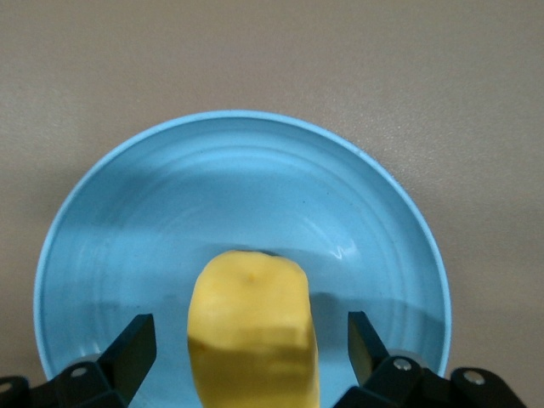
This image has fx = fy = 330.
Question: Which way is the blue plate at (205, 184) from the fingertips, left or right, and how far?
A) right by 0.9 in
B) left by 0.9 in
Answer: B

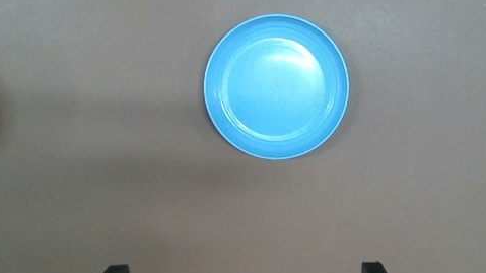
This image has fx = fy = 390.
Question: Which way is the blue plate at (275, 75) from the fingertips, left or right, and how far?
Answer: Right by 0.7 in.

